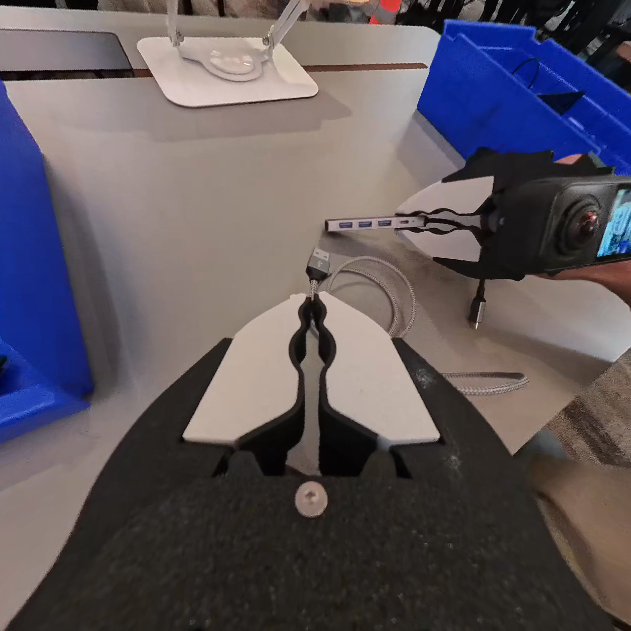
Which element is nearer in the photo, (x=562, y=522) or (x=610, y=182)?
(x=610, y=182)

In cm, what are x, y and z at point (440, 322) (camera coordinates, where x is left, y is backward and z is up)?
(-12.8, -27.0, -0.7)

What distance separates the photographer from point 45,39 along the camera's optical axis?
342 mm

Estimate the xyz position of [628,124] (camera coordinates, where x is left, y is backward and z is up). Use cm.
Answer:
(-45.2, -38.2, 27.6)

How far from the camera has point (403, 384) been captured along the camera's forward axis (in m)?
0.077

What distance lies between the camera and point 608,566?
208mm

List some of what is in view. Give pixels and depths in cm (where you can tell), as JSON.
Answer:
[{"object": "slim grey hub", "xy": [368, 224], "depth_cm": 26.5}, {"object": "blue bin", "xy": [532, 92]}, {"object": "grey table", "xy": [204, 191], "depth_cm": 28.4}, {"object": "USB plug", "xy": [319, 261], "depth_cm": 16.3}, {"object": "braided grey cable", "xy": [413, 300]}]

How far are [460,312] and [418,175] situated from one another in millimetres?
215

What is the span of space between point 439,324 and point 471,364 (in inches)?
1.85

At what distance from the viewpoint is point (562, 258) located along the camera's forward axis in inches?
4.92

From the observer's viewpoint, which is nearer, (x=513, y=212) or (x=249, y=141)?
(x=513, y=212)

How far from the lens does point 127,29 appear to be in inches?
15.27

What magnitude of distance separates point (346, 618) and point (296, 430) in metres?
0.038

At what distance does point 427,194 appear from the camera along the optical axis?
0.787 feet

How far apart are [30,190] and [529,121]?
0.504 m

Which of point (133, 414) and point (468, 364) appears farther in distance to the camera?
point (468, 364)

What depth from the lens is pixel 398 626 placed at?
1.43 inches

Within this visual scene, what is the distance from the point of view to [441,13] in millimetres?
2465
